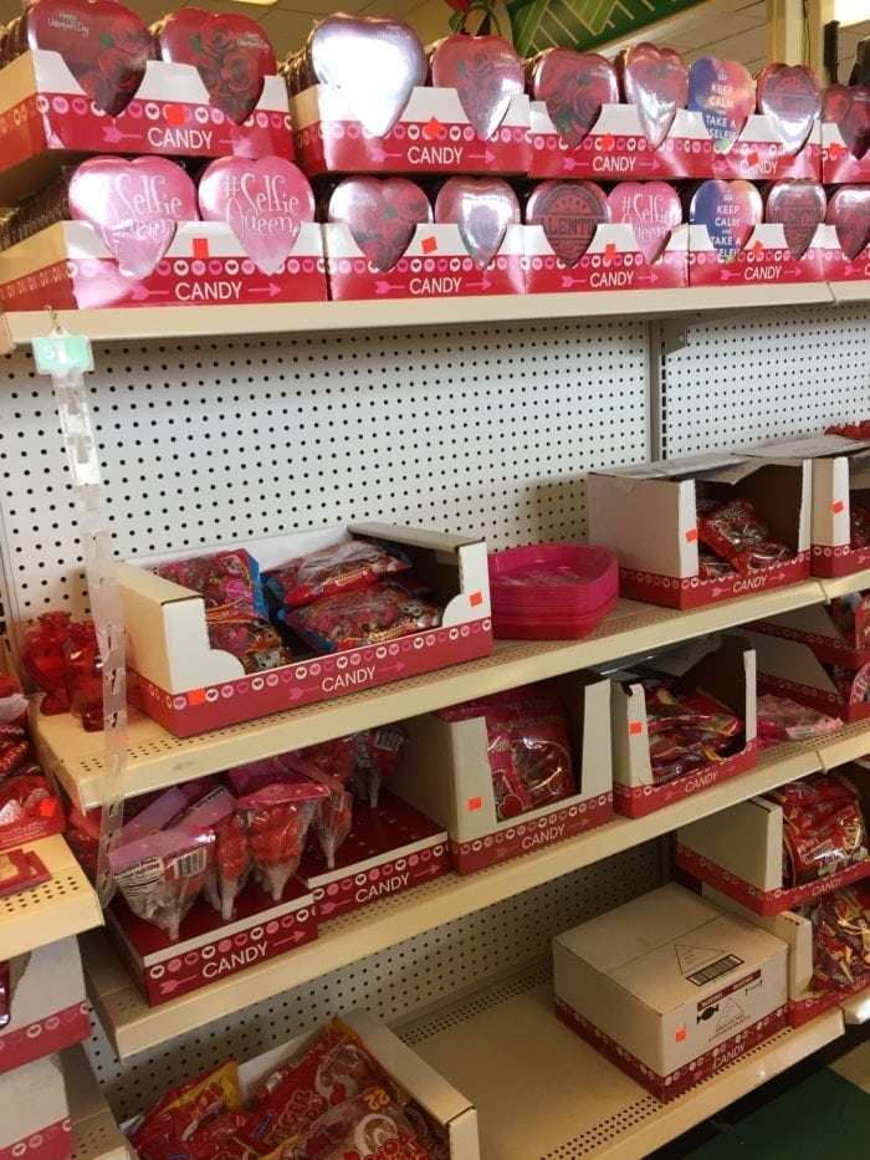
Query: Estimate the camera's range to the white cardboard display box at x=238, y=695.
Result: The estimated depth of the white cardboard display box at x=238, y=695 from the camera is 1.40 meters.
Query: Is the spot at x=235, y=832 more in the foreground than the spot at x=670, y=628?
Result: yep
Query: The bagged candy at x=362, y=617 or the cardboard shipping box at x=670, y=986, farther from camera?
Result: Of the bagged candy at x=362, y=617 and the cardboard shipping box at x=670, y=986, the one with the larger depth is the cardboard shipping box.
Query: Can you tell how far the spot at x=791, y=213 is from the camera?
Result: The distance from the camera to the spot at x=791, y=213 is 1.83 meters.
